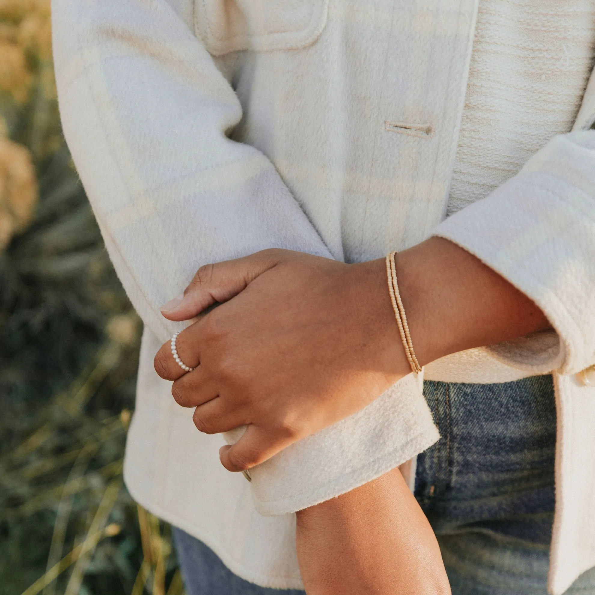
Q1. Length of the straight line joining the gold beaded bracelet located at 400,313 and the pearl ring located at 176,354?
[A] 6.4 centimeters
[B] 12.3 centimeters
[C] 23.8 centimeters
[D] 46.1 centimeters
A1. B

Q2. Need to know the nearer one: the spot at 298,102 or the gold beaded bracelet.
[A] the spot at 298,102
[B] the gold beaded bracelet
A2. B

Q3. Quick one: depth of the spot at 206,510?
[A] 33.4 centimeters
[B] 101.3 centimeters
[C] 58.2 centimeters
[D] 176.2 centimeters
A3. C

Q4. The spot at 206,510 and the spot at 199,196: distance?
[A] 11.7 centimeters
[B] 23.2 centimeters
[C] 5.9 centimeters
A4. B

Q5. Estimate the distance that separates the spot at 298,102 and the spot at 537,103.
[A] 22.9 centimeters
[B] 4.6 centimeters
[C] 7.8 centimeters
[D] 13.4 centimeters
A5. D

